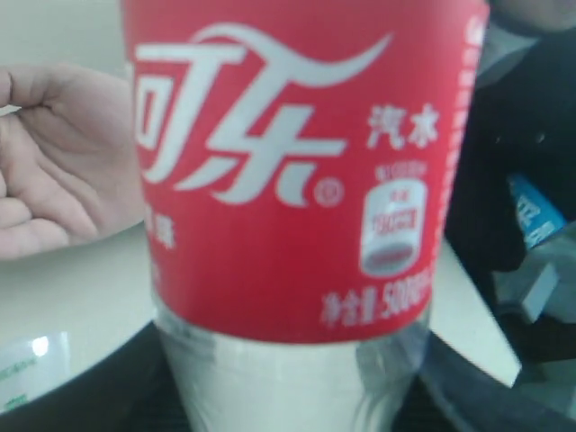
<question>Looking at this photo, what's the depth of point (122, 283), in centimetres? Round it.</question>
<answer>34 cm, roughly.</answer>
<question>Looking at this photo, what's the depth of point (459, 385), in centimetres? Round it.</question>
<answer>6 cm, roughly.</answer>
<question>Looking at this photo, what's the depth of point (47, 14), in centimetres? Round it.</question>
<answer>40 cm, roughly.</answer>
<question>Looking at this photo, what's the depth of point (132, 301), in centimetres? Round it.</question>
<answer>34 cm, roughly.</answer>
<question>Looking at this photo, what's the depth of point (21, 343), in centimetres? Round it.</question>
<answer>29 cm, roughly.</answer>
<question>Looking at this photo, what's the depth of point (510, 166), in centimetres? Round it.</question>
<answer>61 cm, roughly.</answer>
